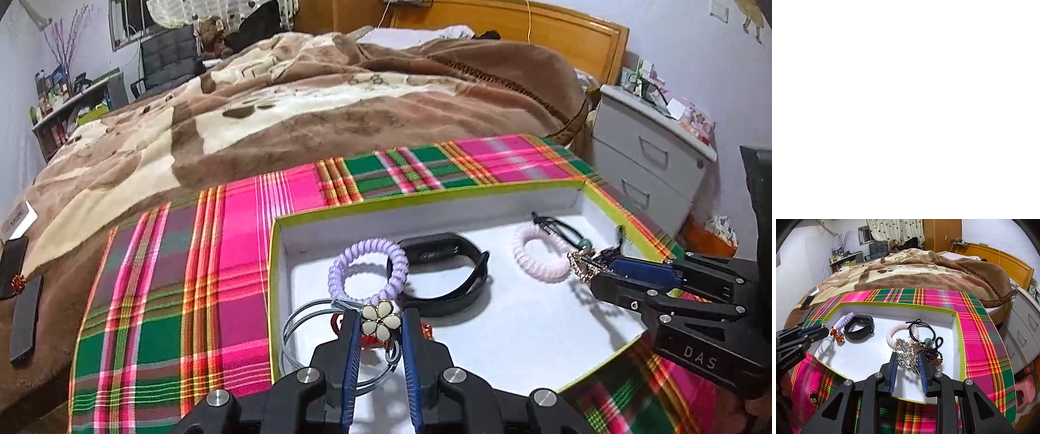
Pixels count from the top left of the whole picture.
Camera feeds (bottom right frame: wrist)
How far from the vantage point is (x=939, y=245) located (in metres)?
1.244

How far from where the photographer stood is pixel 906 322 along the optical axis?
0.189 meters

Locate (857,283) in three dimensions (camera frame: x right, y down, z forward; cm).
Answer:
(-31.8, -29.7, 54.7)

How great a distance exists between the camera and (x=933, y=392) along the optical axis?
0.213 ft

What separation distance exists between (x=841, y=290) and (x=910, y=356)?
2.063 ft

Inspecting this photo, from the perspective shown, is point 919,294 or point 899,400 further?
point 919,294

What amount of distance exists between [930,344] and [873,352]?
9.1cm

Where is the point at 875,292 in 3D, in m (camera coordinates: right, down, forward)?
(-0.103, -0.120, 0.302)

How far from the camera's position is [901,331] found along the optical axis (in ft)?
0.590

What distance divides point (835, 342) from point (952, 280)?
2.002ft

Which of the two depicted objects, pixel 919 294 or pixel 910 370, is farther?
pixel 919 294

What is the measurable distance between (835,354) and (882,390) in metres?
0.146

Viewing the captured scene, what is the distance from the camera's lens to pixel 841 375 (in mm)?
96

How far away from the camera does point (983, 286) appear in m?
0.447

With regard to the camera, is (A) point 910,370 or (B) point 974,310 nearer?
(A) point 910,370

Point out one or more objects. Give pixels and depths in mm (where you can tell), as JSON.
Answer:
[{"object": "purple coil tie", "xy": [845, 321]}, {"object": "pink coil tie", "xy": [901, 333]}, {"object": "gold rhinestone hair clip", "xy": [906, 353], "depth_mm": 129}, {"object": "black band", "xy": [858, 330]}, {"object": "red ornament", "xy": [838, 336], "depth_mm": 168}]

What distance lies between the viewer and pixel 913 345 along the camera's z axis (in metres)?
0.150

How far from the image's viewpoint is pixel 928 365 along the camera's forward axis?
0.096 metres
